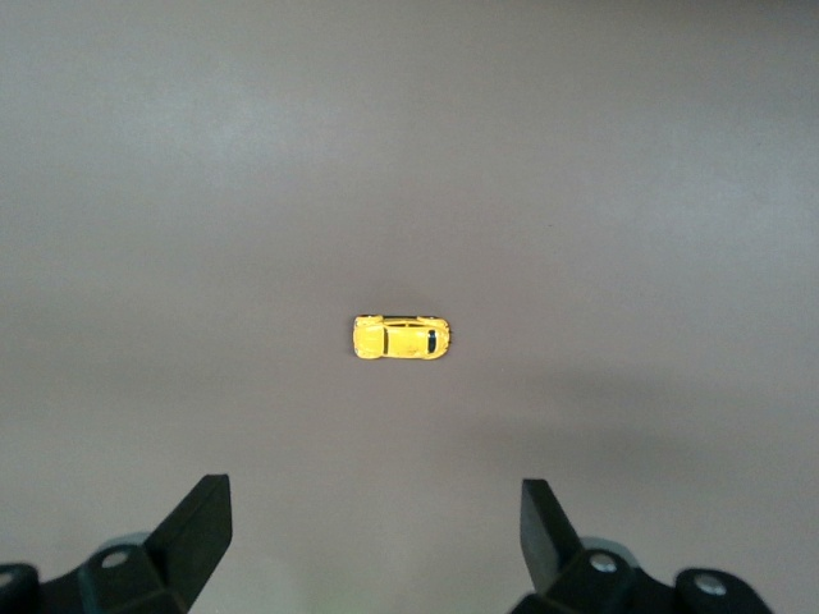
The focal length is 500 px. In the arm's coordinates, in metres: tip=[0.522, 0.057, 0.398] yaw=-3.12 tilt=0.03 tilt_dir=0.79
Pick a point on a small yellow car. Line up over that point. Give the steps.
Small yellow car: at (401, 337)
Going straight down, the gripper lands at: (407, 312)
Offset right in the image ≈ -0.006 m
Offset up in the image ≈ -0.020 m
Image right, in the arm's axes = (cos(yaw), sin(yaw)) = (cos(-3.12), sin(-3.12)) = (-1.000, -0.022)
Image up, in the arm's axes = (-sin(yaw), cos(yaw)) = (0.022, -1.000)
Move = offset right × image right + offset up × image up = -0.006 × (-1.000, -0.022) + (-0.020) × (0.022, -1.000) = (0.006, 0.020) m
Goal = tip + move = (0.522, 0.057) + (0.006, 0.020) = (0.528, 0.077) m
Length of the move = √(0.006² + 0.020²) = 0.021 m
Lined up before moving (within 0.02 m)? 0.021 ≥ 0.02, so no
